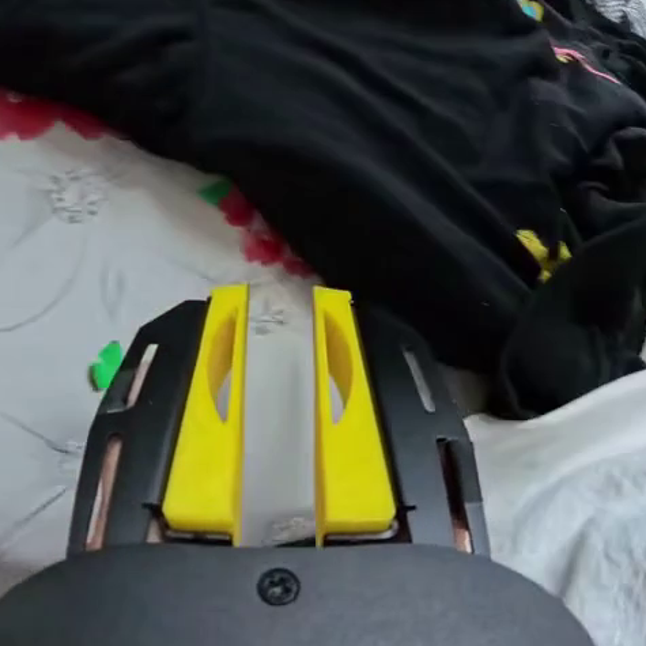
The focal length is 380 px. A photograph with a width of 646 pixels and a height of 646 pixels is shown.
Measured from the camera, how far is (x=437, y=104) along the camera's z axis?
0.279m

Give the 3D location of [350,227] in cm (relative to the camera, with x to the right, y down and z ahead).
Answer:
(1.8, -6.0, 23.8)

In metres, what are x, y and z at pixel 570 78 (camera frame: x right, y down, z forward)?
(0.314, -0.289, 0.355)

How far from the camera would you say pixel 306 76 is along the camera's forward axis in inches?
9.02

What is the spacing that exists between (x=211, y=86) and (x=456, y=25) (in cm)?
25.7

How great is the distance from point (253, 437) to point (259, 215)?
14.6 centimetres

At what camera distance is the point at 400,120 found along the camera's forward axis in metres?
0.261

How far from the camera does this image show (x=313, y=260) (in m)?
0.258

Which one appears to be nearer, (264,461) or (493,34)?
(264,461)

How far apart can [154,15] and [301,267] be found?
0.214m

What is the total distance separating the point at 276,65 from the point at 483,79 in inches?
8.17

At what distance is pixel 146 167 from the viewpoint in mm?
226

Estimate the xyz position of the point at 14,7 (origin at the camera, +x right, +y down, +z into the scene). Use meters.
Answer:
(-0.219, -0.224, 0.154)

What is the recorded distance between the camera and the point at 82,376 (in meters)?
0.202

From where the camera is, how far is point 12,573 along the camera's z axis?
7.09 inches

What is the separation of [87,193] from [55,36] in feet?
0.398

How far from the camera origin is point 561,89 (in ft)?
1.120

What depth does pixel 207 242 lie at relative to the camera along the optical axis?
23.7 cm

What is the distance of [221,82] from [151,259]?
0.410 ft

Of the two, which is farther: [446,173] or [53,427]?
[446,173]
